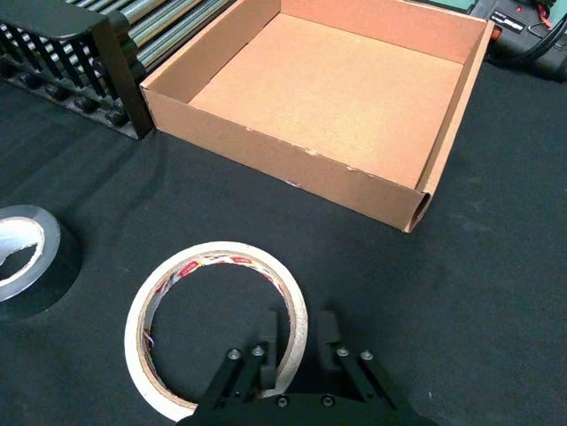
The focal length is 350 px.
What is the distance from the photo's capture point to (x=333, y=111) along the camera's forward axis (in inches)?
10.82

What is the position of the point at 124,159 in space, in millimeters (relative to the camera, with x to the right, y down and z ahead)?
(-115, -42, 249)

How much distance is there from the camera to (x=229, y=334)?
18.2cm

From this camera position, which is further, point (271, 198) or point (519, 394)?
point (271, 198)

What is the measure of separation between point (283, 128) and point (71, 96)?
0.174 m

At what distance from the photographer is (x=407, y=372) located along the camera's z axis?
0.172 m

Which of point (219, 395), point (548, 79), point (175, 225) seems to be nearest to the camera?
point (219, 395)

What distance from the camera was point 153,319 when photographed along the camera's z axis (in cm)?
18.7

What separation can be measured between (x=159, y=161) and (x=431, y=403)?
0.725ft

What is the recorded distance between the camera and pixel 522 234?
215mm

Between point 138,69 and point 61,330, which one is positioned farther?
point 138,69

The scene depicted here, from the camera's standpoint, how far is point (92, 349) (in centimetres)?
17.7

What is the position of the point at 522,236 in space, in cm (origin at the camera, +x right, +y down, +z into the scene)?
(14.7, 1.1, 21.4)

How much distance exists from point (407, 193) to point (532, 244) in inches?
3.59

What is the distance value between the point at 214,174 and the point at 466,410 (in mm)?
196

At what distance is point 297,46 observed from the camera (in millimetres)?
323

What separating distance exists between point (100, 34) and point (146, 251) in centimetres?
12.5

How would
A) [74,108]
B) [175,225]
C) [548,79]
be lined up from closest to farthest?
[175,225], [74,108], [548,79]

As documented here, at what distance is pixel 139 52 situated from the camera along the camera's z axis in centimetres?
23.3

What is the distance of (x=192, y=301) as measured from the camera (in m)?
0.192

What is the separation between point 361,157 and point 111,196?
0.173 m

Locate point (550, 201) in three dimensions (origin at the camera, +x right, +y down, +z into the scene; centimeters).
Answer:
(17.5, -1.1, 22.9)

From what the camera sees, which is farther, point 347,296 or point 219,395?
point 347,296
